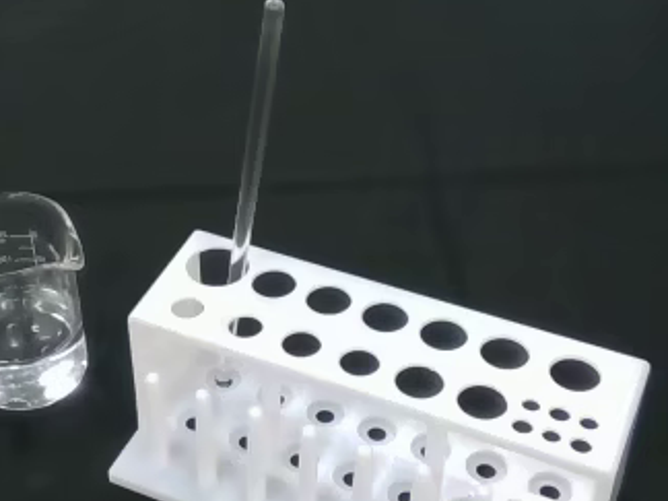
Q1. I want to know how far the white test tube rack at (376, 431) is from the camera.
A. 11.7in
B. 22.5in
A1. B

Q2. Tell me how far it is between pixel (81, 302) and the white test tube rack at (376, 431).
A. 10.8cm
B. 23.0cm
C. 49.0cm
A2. B

